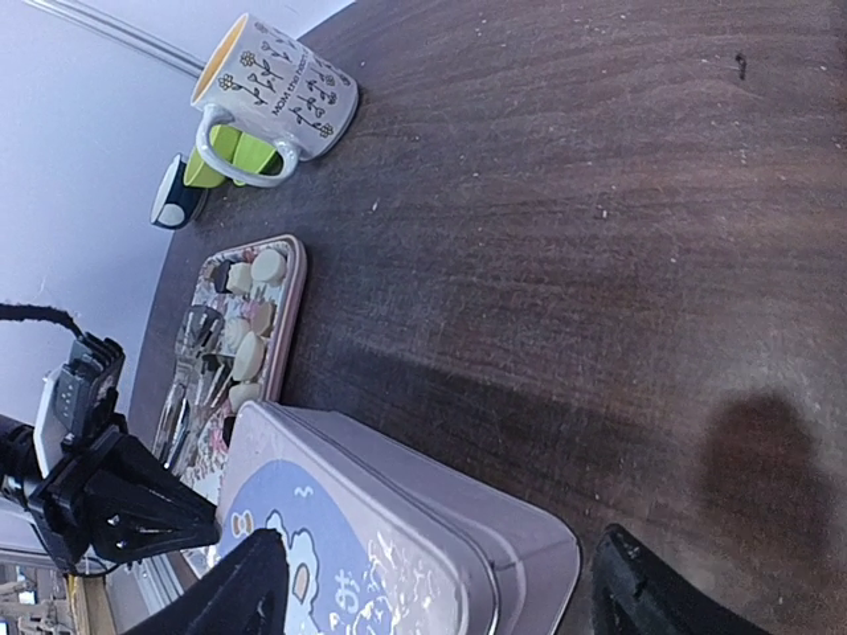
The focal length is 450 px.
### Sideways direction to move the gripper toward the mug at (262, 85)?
left

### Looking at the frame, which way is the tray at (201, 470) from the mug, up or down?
down

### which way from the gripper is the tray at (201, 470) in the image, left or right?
left

